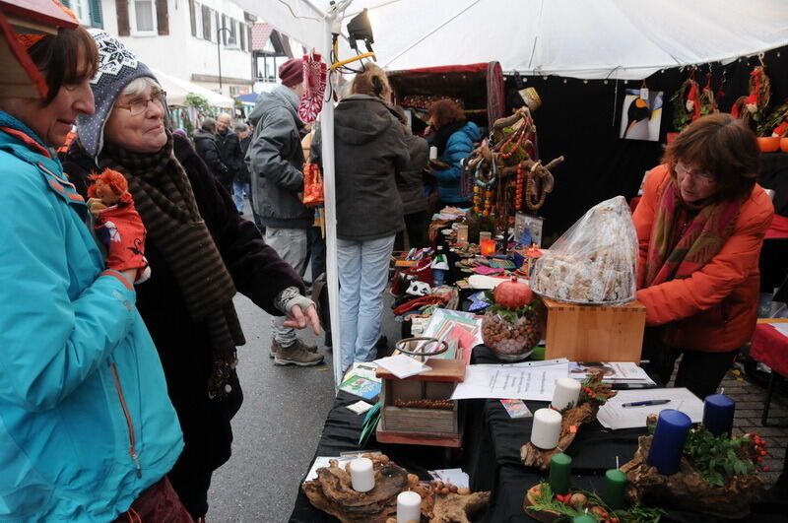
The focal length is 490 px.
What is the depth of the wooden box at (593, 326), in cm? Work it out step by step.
Endpoints: (544, 330), (644, 333)
True size ~ 33.7 cm
Size in the image = sqrt((644 - 544)**2 + (333 - 330)**2) = 100 px
Depth = focal length * true size / size in the image = 490 * 33.7 / 100 = 165.1 cm
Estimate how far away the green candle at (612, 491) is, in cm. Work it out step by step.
Endpoints: (616, 468), (611, 509)
True size ~ 8.8 cm
Size in the image = sqrt((616 - 611)**2 + (509 - 468)**2) = 41 px
Depth = focal length * true size / size in the image = 490 * 8.8 / 41 = 105.2 cm
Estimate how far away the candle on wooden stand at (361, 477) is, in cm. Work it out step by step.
Endpoints: (362, 457), (362, 493)
True size ~ 9.9 cm
Size in the image = 493 - 457 = 36 px
Depth = focal length * true size / size in the image = 490 * 9.9 / 36 = 134.8 cm
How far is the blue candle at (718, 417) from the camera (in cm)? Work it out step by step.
Endpoints: (718, 393), (718, 436)
True size ~ 9.9 cm
Size in the image = 436 - 393 = 43 px
Depth = focal length * true size / size in the image = 490 * 9.9 / 43 = 112.8 cm
